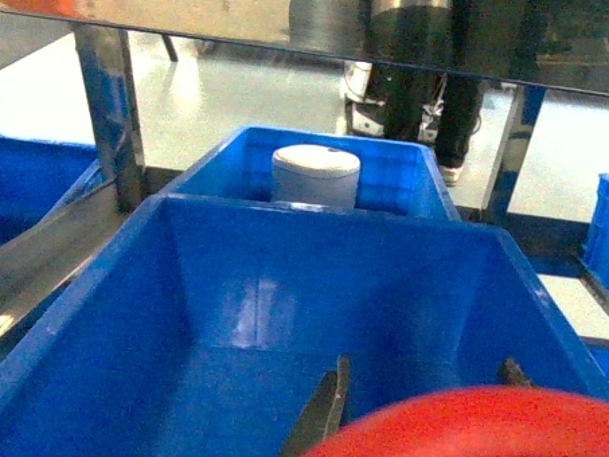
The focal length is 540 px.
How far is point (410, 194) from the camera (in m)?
0.98
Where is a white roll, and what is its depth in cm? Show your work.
Pixel: (316, 178)
Edges: (272, 170), (357, 180)
Apparent size = sqrt((357 - 272)**2 + (180 - 170)**2) = 86 px
Real size ~ 13.6 cm
Depth = focal length * real size / apparent size = 540 * 13.6 / 86 = 85.4 cm
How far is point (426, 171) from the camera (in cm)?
83.7
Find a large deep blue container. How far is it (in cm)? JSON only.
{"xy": [268, 274], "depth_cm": 56.1}
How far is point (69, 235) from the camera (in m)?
0.79
